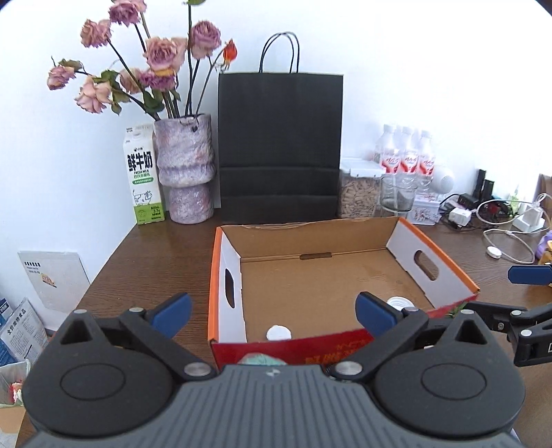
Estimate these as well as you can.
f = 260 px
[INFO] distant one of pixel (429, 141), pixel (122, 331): pixel (429, 141)
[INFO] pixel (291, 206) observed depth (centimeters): 56.3
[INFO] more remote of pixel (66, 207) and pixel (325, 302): pixel (66, 207)
